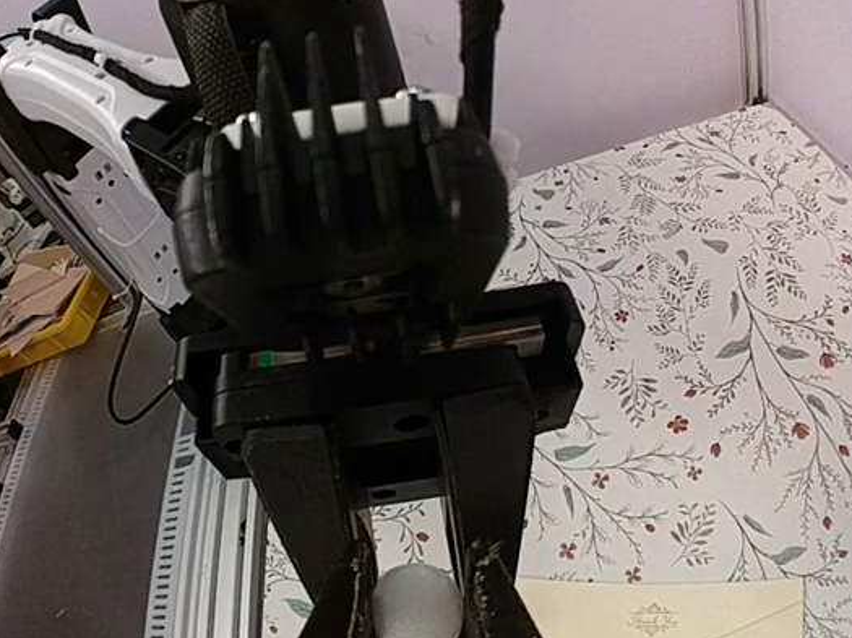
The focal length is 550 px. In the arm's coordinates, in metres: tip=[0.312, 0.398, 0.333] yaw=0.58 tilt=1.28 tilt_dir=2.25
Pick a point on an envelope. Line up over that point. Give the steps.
Envelope: at (594, 625)
Where the gripper would land: below the image
Offset right in the image ~ 0.017 m
Offset up in the image ~ 0.037 m
Image right, in the arm's axes = (cos(yaw), sin(yaw)) = (cos(0.58), sin(0.58)) = (0.836, 0.548)
Image up, in the arm's axes = (-sin(yaw), cos(yaw)) = (-0.548, 0.836)
Move = offset right * image right + offset up * image up = 0.017 * (0.836, 0.548) + 0.037 * (-0.548, 0.836) = (-0.006, 0.040) m
Target = tip + move = (0.312, 0.398) + (-0.006, 0.040) = (0.306, 0.438) m
Distance to move = sqrt((-0.006)**2 + 0.040**2) = 0.040 m
Lined up before moving (within 0.02 m)? 0.040 >= 0.02, so no
